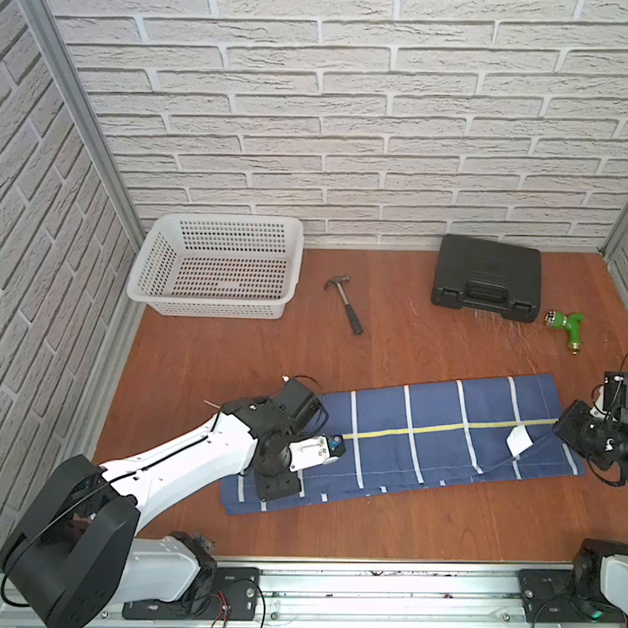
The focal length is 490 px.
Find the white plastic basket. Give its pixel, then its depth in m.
(192, 264), 1.190 m
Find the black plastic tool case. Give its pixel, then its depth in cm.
(504, 278), 110.1 cm
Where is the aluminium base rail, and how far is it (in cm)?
(413, 605), 75.2 cm
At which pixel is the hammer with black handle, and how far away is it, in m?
(339, 281), 1.150 m
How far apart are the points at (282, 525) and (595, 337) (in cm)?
75.5
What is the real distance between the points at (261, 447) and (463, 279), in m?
0.644
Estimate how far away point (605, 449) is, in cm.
62.7
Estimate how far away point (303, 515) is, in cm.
83.3
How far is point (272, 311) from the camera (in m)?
1.042
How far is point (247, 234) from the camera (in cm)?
117.1
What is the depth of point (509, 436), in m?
0.842
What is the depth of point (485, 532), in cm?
82.1
